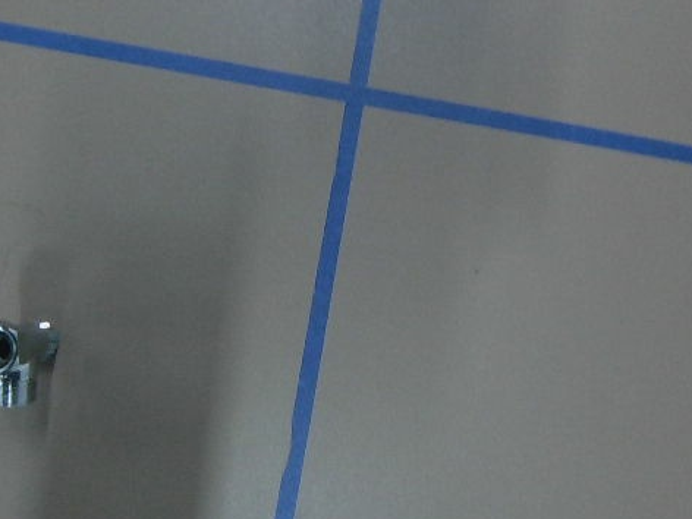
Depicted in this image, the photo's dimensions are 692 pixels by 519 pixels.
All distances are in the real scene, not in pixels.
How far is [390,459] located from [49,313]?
0.651 ft

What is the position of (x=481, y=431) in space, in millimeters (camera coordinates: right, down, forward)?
(74, 94, 371)

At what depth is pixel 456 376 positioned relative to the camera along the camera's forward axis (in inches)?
14.58

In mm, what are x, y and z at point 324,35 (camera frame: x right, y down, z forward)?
(-12, -123, 368)

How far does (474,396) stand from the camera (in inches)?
14.60

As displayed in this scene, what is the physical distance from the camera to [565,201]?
37.4 centimetres

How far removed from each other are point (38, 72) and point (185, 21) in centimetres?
8.3

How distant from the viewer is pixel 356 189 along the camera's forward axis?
368mm

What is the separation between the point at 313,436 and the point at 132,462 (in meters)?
0.096

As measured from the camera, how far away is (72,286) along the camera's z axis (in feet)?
1.185

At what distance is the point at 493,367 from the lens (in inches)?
14.62

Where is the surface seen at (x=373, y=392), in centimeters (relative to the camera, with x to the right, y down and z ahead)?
(1.5, 7.2, 36.8)

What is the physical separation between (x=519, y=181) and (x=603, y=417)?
138mm

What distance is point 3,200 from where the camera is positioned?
0.360 metres

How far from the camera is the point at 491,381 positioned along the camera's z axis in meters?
0.371

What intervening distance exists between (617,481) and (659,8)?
0.871 ft

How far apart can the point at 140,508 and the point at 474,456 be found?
18.1cm

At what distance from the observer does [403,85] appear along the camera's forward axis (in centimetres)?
37.0
